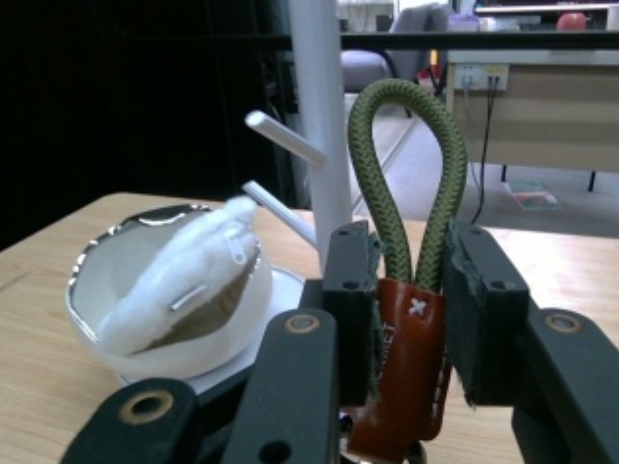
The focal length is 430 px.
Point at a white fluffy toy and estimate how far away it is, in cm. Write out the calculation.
Pixel: (210, 253)
Endpoints: (128, 356), (252, 219)
Size in the image = √((252 − 128)² + (356 − 219)²) = 185 px
Physical size ≈ 11.3 cm
Distance = focal length × physical size ÷ size in the image = 430 × 11.3 ÷ 185 = 26.3 cm
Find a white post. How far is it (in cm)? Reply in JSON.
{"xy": [314, 24], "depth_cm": 16.7}
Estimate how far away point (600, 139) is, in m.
1.404
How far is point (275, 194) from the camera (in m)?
1.665
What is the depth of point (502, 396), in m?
0.080
